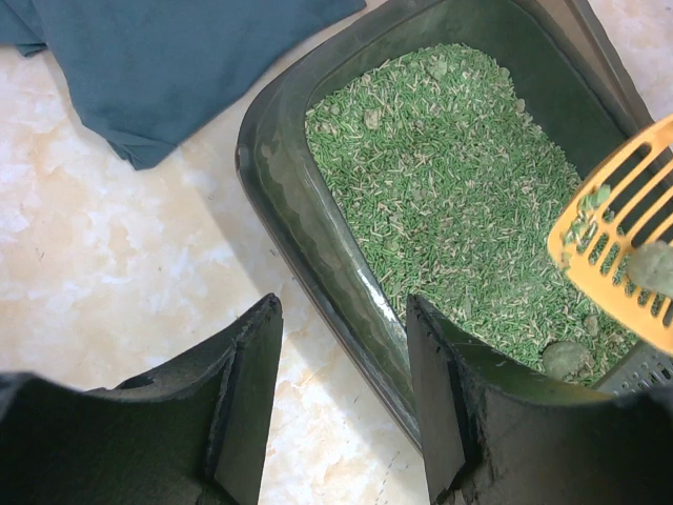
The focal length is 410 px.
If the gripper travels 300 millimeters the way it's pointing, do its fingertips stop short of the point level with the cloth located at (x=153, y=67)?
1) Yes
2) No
2
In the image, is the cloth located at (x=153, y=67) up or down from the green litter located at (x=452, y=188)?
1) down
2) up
2
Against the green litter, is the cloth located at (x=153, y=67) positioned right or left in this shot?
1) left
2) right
1
